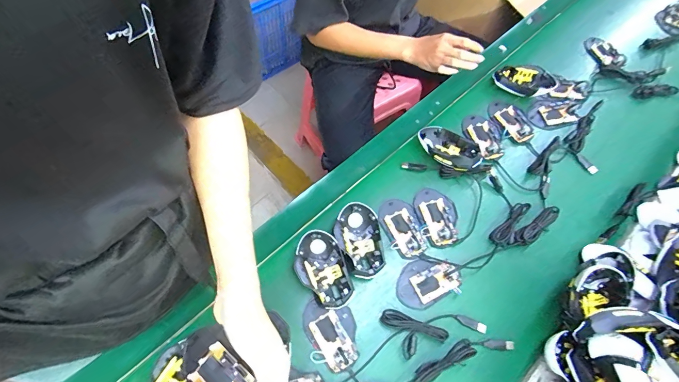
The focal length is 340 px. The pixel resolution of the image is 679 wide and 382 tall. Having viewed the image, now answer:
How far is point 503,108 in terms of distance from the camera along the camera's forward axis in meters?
0.709

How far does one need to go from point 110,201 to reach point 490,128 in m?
0.650

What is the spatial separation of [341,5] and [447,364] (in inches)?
28.41

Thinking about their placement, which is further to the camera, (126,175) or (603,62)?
(603,62)

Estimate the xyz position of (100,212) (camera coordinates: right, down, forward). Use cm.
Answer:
(-19.1, 1.8, 27.5)

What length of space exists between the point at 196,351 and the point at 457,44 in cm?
71.8

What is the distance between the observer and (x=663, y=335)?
0.418 metres

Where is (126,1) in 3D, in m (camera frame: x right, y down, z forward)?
(-0.125, -0.111, 0.201)

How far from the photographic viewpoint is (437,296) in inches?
21.77

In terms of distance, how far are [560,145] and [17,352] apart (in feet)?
2.876

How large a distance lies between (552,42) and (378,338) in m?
0.859

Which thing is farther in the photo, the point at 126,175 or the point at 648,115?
the point at 648,115

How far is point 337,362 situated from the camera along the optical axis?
500 millimetres

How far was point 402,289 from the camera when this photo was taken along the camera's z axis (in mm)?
562

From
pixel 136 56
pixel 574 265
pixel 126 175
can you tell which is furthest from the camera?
pixel 574 265

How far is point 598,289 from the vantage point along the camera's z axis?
0.497 meters

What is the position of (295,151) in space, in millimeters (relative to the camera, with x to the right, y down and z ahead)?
(-192, -172, 1496)

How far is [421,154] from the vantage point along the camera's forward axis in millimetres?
664

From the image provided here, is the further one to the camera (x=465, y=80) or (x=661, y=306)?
(x=465, y=80)

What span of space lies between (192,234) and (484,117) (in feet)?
1.952

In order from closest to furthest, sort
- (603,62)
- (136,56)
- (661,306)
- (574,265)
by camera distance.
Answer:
(136,56), (661,306), (574,265), (603,62)

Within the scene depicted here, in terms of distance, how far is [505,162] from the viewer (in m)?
0.675

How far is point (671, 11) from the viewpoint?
2.751 ft
